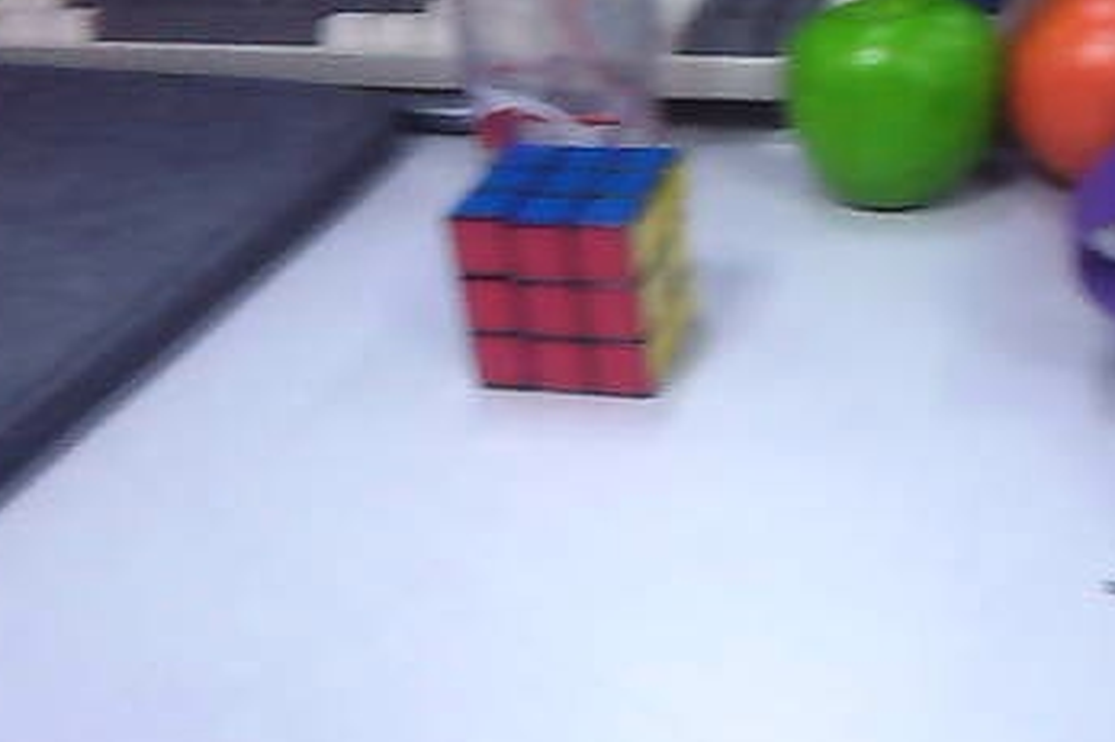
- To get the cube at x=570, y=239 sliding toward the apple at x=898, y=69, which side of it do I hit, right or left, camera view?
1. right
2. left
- 2
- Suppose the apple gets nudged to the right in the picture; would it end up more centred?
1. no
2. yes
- 1
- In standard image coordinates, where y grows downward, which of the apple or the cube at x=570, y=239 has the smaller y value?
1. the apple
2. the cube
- 1
